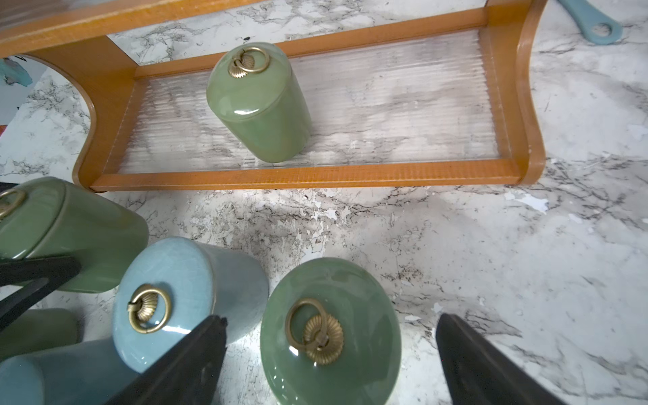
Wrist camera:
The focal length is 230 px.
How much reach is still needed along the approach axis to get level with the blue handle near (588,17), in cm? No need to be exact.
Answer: 23 centimetres
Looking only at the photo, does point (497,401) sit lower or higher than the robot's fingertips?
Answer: lower
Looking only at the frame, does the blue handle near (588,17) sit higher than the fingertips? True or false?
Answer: true
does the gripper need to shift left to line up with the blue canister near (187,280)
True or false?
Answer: true
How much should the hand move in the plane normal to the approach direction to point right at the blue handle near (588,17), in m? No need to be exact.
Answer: right 0.27 metres / up 0.14 metres
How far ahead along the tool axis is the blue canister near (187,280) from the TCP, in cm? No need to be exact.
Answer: 4 centimetres
